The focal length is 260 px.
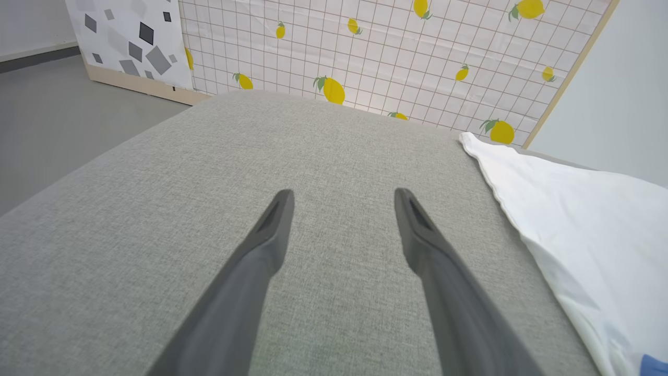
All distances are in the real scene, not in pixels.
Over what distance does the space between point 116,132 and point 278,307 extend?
1076 millimetres

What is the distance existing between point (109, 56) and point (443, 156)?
137.1cm

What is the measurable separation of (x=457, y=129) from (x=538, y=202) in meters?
0.676

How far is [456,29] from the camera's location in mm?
708

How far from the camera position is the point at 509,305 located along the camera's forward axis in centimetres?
16.0

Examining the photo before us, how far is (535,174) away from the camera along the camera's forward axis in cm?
29.8

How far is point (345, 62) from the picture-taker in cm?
82.6

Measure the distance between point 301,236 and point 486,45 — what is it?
81.4 centimetres

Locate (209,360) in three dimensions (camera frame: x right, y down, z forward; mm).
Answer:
(-26, 38, 51)

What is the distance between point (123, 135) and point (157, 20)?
42.9 cm

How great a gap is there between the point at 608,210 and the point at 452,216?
200mm

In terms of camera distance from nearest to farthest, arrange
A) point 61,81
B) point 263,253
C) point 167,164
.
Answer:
point 263,253 < point 167,164 < point 61,81

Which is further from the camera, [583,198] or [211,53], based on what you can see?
[211,53]

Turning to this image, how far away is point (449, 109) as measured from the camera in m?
0.837

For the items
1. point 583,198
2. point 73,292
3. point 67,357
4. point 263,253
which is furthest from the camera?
point 583,198

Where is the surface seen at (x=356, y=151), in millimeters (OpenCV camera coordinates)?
(24, -30, 282)

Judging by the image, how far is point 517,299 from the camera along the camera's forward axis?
164 millimetres

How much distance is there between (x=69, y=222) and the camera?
172 millimetres

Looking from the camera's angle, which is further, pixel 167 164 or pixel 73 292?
pixel 167 164

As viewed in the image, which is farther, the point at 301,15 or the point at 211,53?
the point at 211,53

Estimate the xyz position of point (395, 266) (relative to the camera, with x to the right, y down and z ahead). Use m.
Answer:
(0.041, 0.060, 0.173)

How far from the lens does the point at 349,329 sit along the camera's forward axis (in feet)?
0.462

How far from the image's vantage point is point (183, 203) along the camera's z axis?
0.196 metres
